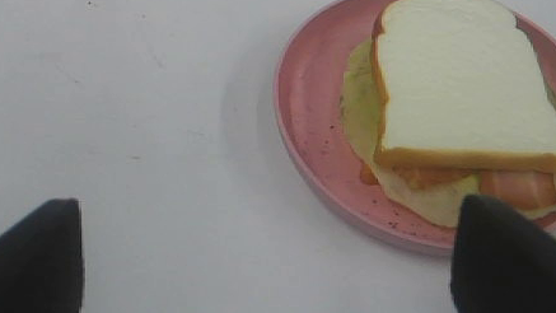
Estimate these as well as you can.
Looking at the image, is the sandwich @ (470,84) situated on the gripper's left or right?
right
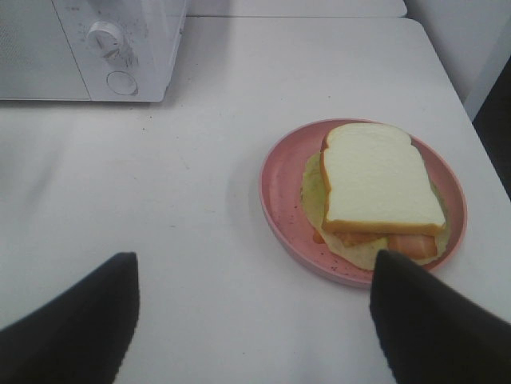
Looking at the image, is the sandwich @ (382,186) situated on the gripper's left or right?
right
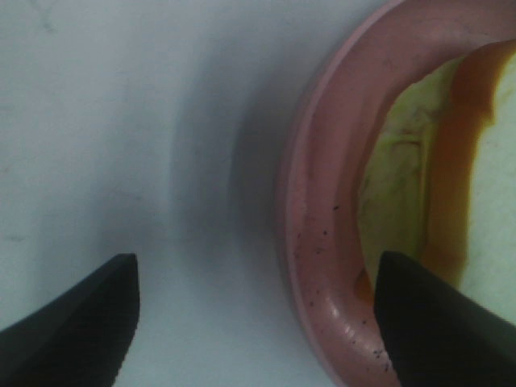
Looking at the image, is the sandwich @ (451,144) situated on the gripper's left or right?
right
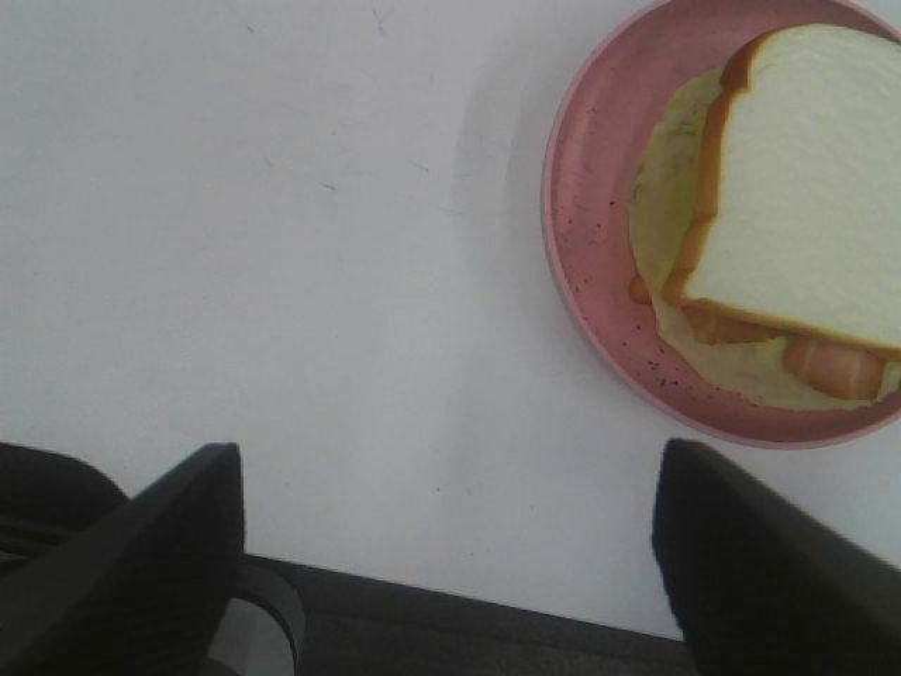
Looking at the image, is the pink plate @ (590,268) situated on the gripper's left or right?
right
